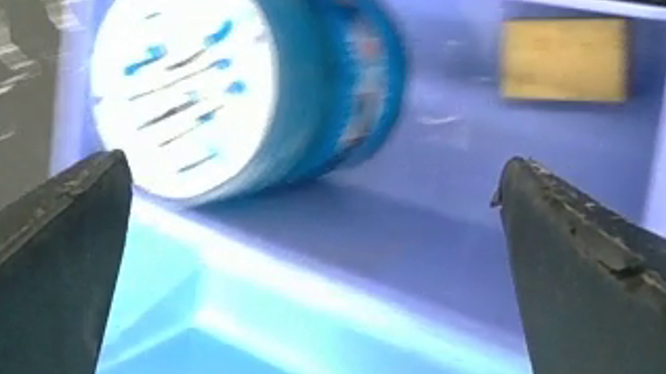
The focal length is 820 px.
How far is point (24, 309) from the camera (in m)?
0.100
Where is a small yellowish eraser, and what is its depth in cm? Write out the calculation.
Pixel: (553, 59)
Opposite edges: (503, 60), (627, 60)
Apparent span = 627 - 503 = 124 px
Real span ~ 3.2 cm
Distance = focal length * real span / apparent span = 820 * 3.2 / 124 = 21.2 cm
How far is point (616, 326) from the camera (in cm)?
9.5
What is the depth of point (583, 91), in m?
0.218
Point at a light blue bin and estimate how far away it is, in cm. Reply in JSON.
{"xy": [314, 351], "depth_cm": 28.3}
